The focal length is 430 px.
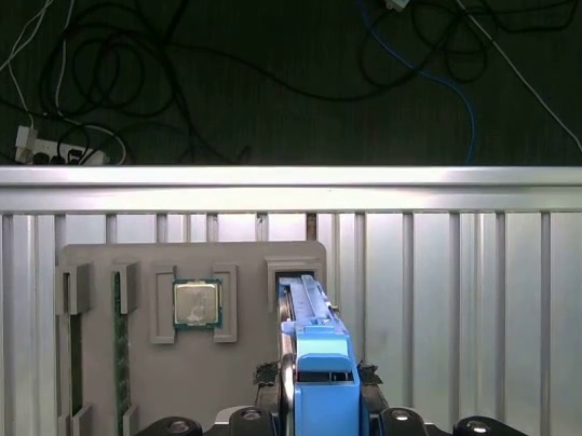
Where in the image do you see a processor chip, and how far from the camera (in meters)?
(195, 302), 0.318 meters

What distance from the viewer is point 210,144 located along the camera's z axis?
1.158 meters

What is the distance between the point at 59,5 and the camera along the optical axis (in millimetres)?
1137

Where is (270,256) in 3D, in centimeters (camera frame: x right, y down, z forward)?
(-1.6, 2.9, 33.0)

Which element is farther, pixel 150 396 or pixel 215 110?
pixel 215 110

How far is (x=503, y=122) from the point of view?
121.9cm

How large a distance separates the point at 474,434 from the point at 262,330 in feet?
0.789

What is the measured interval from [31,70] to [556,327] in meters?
1.296

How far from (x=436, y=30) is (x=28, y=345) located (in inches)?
48.81

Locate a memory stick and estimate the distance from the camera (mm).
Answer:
(118, 344), 307 mm

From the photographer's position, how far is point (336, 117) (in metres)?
1.185

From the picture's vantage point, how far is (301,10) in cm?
117.0

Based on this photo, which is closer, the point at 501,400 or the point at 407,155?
the point at 501,400

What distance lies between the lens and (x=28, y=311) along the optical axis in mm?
330

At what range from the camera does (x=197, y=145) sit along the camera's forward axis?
1156 millimetres

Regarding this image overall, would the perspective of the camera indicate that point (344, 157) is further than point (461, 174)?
Yes

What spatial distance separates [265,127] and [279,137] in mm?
46

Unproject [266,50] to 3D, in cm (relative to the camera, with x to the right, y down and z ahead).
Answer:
(-6.8, -45.8, 116.5)

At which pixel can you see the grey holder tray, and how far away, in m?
(98, 263), 0.322 m

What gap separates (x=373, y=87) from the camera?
1.192m

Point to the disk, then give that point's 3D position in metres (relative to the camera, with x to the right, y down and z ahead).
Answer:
[311,328], at (0.007, 0.039, 0.152)
